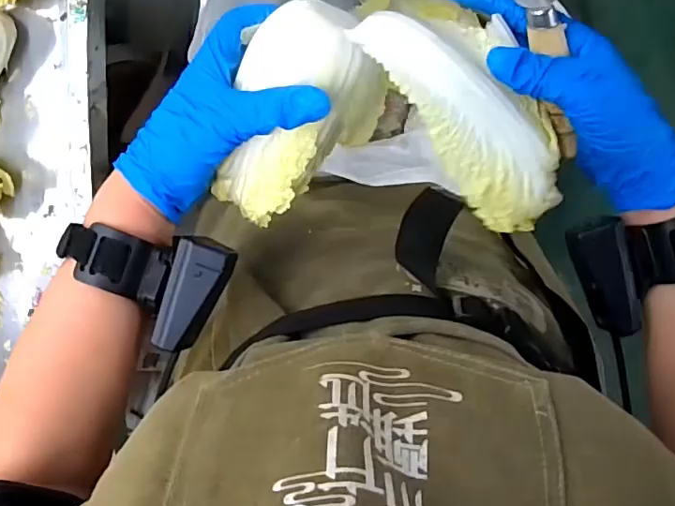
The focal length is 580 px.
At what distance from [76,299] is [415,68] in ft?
0.743

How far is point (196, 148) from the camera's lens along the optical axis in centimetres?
30.8

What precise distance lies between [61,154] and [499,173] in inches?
14.83

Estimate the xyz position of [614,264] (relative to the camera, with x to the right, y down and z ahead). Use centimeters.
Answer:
(16.4, 0.4, 31.1)

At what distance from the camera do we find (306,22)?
0.299 m

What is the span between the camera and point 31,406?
284 mm

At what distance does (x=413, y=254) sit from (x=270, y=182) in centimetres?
9.6

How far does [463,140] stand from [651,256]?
0.442 ft

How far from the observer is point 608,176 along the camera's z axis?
0.316m

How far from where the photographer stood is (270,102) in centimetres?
29.3

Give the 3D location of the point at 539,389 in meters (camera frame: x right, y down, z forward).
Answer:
(0.084, 0.053, 0.221)

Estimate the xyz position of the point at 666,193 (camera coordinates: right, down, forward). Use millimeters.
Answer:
(191, -37, 291)

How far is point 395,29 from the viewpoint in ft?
0.945

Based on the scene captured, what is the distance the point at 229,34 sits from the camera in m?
0.326

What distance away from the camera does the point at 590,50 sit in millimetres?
300

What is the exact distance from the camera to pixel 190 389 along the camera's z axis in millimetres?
229
